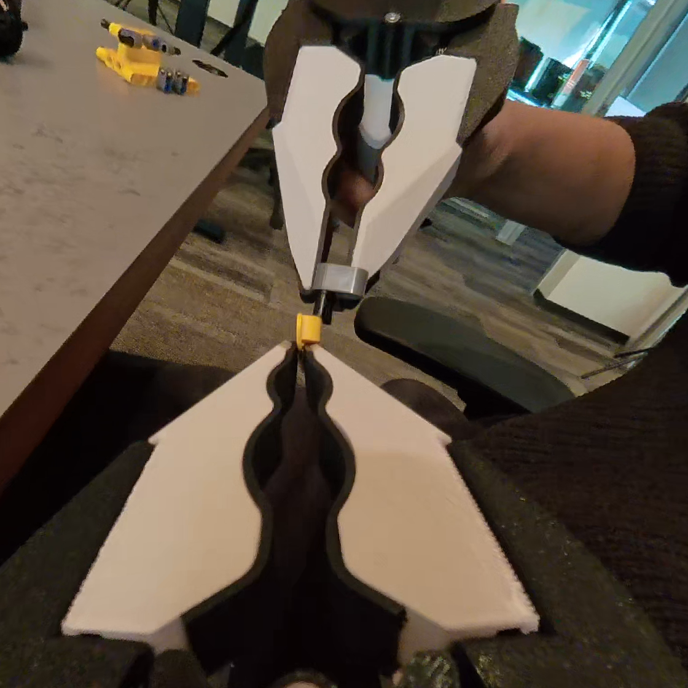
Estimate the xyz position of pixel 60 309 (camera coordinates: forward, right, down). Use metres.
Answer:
(0.137, -0.082, -0.009)

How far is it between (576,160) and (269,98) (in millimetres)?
227

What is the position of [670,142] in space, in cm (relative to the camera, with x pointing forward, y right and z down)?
(34.3, 20.1, -12.1)

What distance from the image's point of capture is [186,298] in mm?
1487

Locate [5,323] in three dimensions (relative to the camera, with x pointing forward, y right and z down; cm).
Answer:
(12.3, -8.9, -0.5)

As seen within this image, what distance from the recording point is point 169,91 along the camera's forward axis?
36.4 cm

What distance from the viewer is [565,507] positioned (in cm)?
18.1

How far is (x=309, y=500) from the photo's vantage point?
20.4 centimetres

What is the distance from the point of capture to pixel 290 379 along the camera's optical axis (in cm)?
12.3

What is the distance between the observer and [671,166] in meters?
0.341

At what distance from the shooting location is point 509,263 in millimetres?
3600

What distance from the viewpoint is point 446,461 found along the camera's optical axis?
3.58 inches

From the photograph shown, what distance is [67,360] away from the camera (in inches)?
5.18

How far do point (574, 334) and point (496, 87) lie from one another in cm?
302.3
